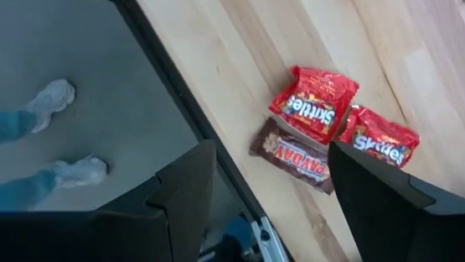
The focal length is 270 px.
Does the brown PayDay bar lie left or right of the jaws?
right
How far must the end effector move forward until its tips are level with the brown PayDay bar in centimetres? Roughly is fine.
14
